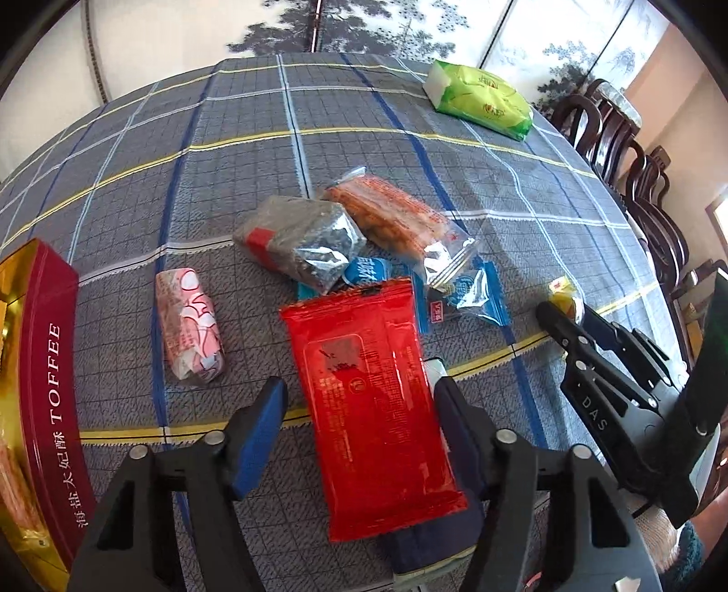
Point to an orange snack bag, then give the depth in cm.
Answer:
(396,218), 15.2 cm

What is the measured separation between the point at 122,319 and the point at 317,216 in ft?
0.44

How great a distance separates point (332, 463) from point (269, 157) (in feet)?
0.69

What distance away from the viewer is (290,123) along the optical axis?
213 millimetres

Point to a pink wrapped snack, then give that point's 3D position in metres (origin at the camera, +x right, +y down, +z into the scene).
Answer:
(189,326), at (-0.074, 0.007, 0.103)

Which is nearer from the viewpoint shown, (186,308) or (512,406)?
(186,308)

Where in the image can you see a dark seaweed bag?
[302, 239]

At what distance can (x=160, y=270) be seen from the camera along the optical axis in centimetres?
13.9

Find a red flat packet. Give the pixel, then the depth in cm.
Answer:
[371,396], 11.0 cm

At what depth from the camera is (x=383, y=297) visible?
12.7 cm

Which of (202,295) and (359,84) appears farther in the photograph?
(359,84)

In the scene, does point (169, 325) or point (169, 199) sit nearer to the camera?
point (169, 325)

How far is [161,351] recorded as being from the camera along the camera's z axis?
0.403 ft

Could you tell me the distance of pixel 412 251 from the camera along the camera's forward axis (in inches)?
5.74

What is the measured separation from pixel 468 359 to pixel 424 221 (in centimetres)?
8.5

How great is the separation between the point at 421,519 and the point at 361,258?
0.13 meters

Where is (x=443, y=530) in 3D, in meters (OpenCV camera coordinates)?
(0.040, 0.108, 0.101)

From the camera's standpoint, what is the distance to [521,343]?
0.17 m

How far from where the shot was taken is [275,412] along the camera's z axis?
95mm

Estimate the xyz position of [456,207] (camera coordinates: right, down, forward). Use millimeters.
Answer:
(74, -80, 202)

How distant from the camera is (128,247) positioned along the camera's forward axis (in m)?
0.14
